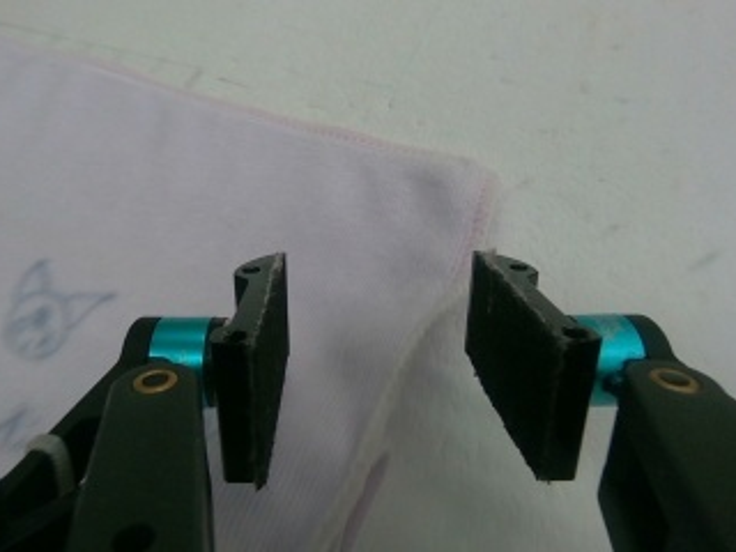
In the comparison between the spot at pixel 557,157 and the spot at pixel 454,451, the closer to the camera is the spot at pixel 454,451.
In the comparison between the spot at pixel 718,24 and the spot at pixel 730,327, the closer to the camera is the spot at pixel 730,327.
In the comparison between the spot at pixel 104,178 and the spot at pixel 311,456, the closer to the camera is the spot at pixel 311,456.
